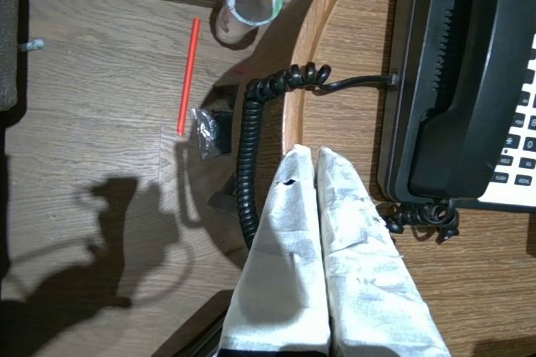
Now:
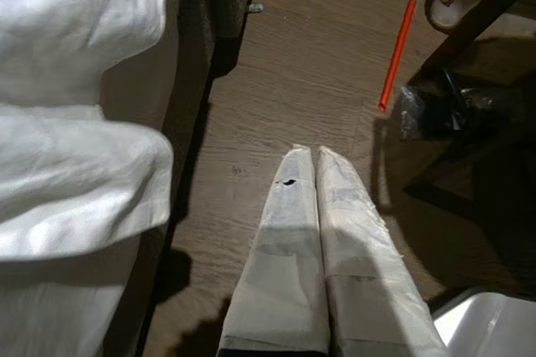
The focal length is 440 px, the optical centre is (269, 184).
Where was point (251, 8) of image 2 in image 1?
[30, 47]
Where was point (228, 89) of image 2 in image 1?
[24, 137]
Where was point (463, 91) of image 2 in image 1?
hidden
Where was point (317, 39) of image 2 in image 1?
[107, 71]
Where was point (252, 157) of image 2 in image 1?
[63, 201]
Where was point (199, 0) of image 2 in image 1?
out of view
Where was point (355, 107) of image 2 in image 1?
[155, 135]
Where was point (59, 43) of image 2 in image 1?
out of view
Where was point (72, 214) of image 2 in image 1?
out of view
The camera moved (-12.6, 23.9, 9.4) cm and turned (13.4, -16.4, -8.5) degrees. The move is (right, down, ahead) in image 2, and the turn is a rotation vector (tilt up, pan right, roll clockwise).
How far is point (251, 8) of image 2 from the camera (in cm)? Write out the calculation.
In image 1: (30, 47)
Lens distortion: small
Corrected for the turn = (30, 47) rotated by (-13.4, 16.4, 8.5) degrees = (194, 142)
Parallax in y = 142 - 8 = 134 px
Pixels from centre = 142 - 184 = -42 px
Depth = (focal length × move down - pixels from centre × move ahead) / parallax = (440 × 23.9 - (-42) × 9.4) / 134 = (10516 - (-394.8)) / 134 = 10910.8 / 134 = 81.4 cm
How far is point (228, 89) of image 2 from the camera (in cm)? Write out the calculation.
In image 1: (24, 137)
Lens distortion: small
Corrected for the turn = (24, 137) rotated by (-13.4, 16.4, 8.5) degrees = (172, 217)
Parallax in y = 217 - 89 = 128 px
Pixels from centre = 217 - 184 = 33 px
Depth = (focal length × move down - pixels from centre × move ahead) / parallax = (440 × 23.9 - 33 × 9.4) / 128 = (10516 - 310.2) / 128 = 10205.8 / 128 = 79.7 cm
